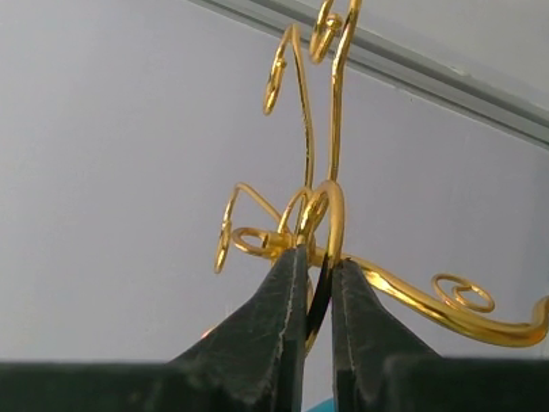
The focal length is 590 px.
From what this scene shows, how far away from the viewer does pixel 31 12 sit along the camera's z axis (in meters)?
0.541

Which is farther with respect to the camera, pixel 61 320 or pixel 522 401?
pixel 61 320

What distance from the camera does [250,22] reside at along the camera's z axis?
1.895 feet

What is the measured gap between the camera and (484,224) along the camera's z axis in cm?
61.5

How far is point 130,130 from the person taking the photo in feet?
1.799

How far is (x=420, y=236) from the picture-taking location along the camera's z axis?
0.598m

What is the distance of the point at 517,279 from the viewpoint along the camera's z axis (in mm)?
617

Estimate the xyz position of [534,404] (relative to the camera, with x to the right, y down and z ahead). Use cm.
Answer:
(1.5, 1.1, 3.2)

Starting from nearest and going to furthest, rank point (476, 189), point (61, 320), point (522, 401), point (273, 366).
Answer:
point (522, 401) < point (273, 366) < point (61, 320) < point (476, 189)

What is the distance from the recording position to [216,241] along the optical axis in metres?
0.554

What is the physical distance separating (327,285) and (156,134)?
0.451m

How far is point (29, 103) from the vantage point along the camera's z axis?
0.532 m

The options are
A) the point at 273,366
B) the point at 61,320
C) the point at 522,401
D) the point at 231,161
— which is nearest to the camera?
the point at 522,401

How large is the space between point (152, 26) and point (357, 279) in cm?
49.3

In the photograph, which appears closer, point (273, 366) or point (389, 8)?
point (273, 366)

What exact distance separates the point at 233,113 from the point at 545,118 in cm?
34.0

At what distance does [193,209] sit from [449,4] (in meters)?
0.292

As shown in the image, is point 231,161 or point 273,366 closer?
point 273,366

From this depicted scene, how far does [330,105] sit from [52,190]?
270mm

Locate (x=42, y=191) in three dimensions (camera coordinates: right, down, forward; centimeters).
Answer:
(-19.9, -1.2, 52.7)

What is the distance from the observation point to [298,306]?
0.356 ft

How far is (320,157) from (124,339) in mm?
250

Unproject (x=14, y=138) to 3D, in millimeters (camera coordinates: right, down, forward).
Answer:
(-223, -58, 527)
